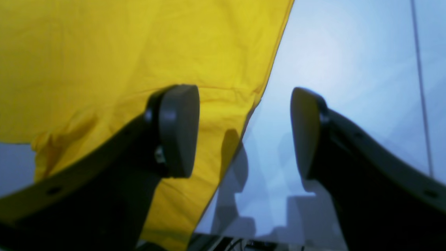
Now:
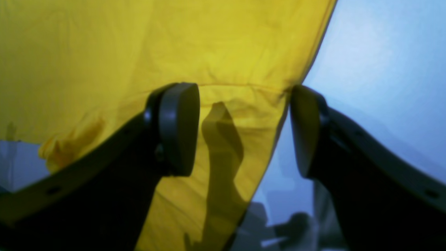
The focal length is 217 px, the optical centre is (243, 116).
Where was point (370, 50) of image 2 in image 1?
[310, 69]
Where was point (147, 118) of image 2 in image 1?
on the gripper
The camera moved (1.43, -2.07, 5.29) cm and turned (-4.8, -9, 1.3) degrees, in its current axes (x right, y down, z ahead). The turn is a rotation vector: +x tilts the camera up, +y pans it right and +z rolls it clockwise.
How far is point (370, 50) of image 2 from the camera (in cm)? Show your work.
Match in image 1: (310, 69)
Lens distortion: small
With the camera's turn undone = (310, 69) rotated by (4.8, 9, -1.3) degrees = (350, 44)
Parallax in x = 350 - 370 = -20 px
Pixels from centre = 350 - 243 = 107 px
Depth = (focal length × move right - pixels from centre × move ahead) / parallax = (217 × 1.43 - 107 × 5.29) / (-20) = (310.31 - 566.03) / (-20) = -255.72 / (-20) = 12.8 cm
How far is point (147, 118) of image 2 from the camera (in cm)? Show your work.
Match in image 1: it moves with the camera, so can't triangulate
Estimated depth ≈ 8.1 cm
